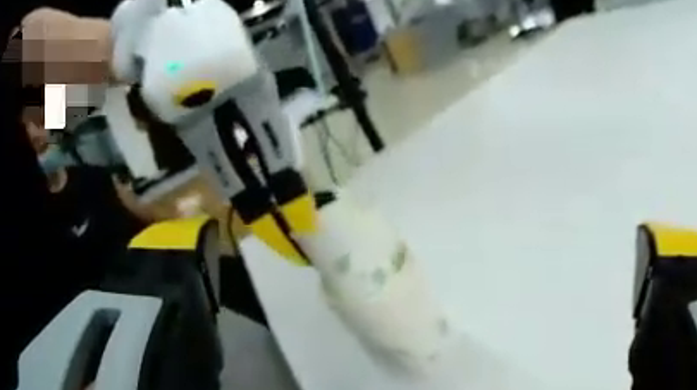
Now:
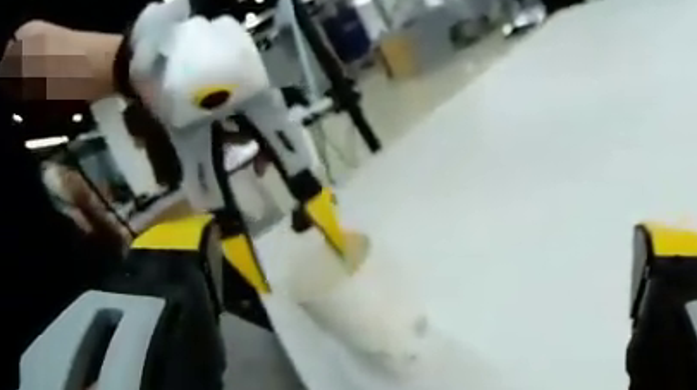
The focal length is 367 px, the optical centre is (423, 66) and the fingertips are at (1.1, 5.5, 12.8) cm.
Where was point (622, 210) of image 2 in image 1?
[627, 217]
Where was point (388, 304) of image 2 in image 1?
[407, 302]
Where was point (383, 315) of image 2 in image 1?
[401, 312]
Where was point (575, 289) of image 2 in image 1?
[578, 297]
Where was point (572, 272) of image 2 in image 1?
[575, 280]
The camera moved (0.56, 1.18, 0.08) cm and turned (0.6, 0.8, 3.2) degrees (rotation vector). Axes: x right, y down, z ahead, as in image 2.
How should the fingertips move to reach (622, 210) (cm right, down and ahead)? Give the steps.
Same point in image 1: (627, 217)
Lens distortion: too large to triangulate
Depth ≈ 27.6 cm
Right of the camera ≈ 17.9 cm
Down from the camera ≈ 13.0 cm
Offset = (right, down, depth) - fingertips = (17.9, 13.0, 27.6) - (1.1, 5.5, 12.8) = (16.8, 7.5, 14.8) cm
Would the fingertips close on that exact spot? no
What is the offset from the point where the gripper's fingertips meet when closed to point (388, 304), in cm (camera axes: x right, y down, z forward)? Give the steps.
Same point in image 1: (407, 302)
Lens distortion: too large to triangulate
Depth ≈ 20.4 cm
Right of the camera ≈ -2.3 cm
Down from the camera ≈ 15.8 cm
Offset = (right, down, depth) - fingertips = (-2.3, 15.8, 20.4) - (1.1, 5.5, 12.8) = (-3.4, 10.3, 7.6) cm
Would the fingertips close on that exact spot? no
